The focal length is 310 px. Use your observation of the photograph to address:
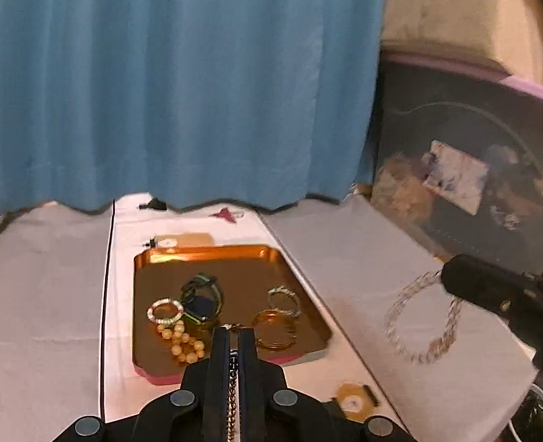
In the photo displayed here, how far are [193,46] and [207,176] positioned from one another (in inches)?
10.72

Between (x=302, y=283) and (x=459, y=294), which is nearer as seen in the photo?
(x=459, y=294)

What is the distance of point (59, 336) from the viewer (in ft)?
1.00

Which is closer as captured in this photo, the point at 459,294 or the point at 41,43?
the point at 459,294

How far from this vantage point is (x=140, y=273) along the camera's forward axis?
17.93 inches

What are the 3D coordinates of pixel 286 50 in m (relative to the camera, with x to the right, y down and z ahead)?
(0.038, -0.332, 0.535)

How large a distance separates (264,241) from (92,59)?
1.613ft

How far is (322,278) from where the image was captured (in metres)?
0.52

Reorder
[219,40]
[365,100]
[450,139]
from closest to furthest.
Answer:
1. [219,40]
2. [450,139]
3. [365,100]

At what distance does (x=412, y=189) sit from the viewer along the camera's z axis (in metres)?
0.71

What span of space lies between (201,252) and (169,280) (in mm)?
88

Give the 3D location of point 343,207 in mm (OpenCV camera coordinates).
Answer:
(196, -39, 820)

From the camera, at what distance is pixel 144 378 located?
0.29m

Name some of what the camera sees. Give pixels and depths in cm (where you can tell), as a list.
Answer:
- gold bangle (276, 331)
- clear bead bracelet (421, 318)
- blue curtain (116, 68): 50.1 cm
- silver bracelet (284, 301)
- dark watch (203, 298)
- white bead ring (166, 311)

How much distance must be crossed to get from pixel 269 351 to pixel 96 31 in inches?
24.21

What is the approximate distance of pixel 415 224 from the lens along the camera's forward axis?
0.71 meters

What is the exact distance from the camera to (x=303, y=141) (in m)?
0.65

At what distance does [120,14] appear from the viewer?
1.482 feet
